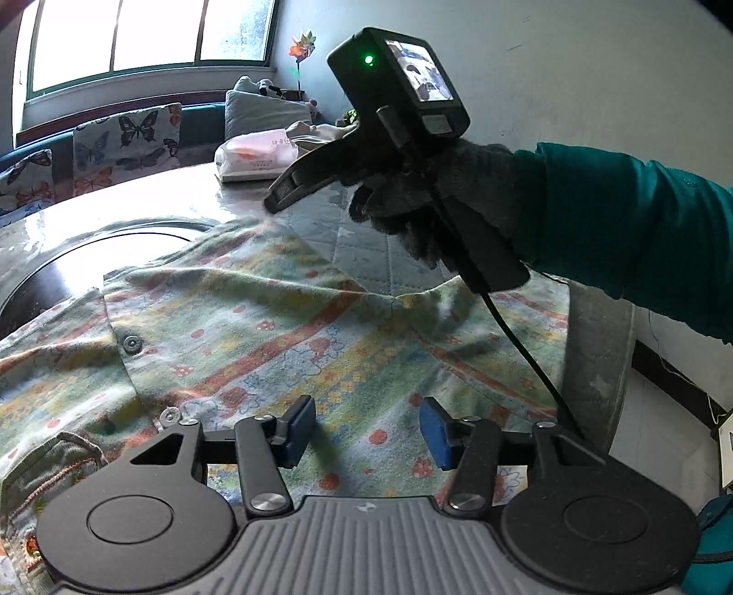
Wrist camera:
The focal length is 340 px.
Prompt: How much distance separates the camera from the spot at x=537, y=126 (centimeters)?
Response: 130.0

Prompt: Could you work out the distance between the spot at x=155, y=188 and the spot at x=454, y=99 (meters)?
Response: 0.445

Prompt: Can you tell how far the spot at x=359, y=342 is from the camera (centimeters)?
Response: 20.6

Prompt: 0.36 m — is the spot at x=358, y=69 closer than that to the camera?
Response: yes

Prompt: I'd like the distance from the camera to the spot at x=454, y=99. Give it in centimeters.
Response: 18.4

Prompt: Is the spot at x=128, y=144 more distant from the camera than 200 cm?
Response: no

